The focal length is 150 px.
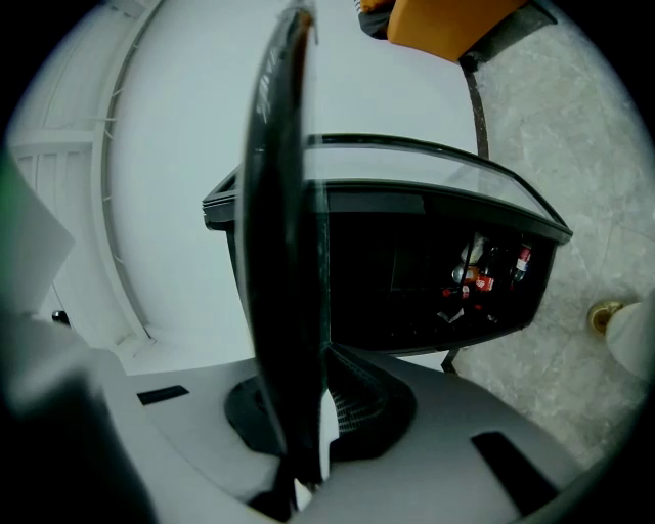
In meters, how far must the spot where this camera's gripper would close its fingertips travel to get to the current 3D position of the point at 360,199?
0.178

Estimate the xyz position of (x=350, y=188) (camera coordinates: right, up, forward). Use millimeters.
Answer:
(31, 99, 194)

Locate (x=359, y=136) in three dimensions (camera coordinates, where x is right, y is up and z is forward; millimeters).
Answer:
(100, 387, 392)

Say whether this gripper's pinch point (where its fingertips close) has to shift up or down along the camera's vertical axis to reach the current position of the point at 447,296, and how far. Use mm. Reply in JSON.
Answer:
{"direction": "down", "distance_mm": 68}

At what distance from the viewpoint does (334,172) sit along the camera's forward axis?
42.8cm

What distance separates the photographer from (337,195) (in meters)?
0.202

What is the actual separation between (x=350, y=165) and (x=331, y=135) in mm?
117

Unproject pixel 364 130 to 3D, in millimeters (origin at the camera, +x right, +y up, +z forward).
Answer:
(120, 419, 395)

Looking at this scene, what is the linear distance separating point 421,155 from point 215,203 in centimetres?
56.4

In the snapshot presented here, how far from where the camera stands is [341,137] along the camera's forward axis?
0.397m

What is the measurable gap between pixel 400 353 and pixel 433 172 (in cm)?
54.9

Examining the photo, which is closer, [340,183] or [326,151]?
[340,183]

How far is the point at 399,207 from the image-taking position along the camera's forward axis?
20.2 cm

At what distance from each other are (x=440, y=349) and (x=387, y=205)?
0.413 m

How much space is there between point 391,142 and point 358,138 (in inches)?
4.03

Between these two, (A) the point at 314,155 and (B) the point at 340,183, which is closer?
(B) the point at 340,183

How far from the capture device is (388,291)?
1.984 ft

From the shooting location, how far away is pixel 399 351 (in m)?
0.342

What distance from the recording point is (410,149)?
38.6 cm

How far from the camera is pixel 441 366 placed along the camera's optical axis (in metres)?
0.764

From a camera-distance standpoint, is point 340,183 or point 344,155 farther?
point 344,155

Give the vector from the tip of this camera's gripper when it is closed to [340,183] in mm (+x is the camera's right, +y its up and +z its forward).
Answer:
(25, 158, 86)

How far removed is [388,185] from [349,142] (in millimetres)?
336

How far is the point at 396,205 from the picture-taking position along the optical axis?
201 mm
